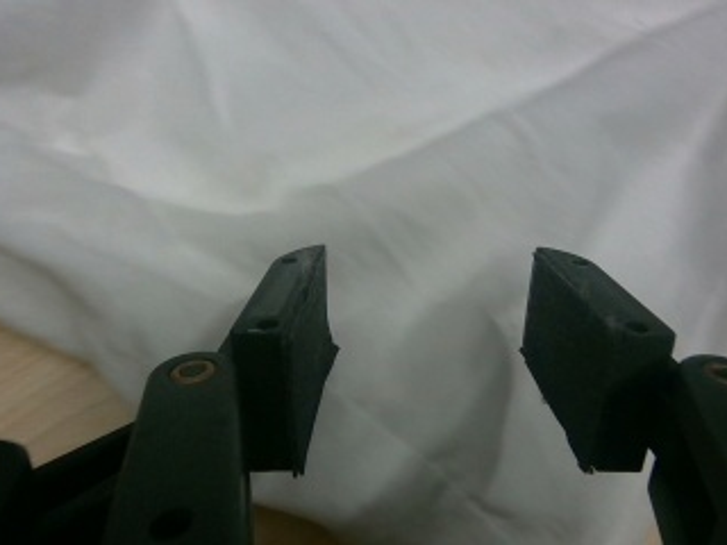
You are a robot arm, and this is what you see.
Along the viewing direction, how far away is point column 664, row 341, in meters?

Looks like 0.070 m.

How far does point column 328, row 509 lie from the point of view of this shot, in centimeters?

That's 13.6 cm.

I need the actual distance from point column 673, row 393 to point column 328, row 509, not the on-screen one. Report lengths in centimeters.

It comes to 9.9 cm.

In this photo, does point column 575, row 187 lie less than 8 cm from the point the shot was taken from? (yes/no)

no

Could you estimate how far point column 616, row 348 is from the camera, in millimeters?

Maybe 72 mm.

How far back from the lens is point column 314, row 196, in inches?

Roughly 6.5 in from the viewpoint.

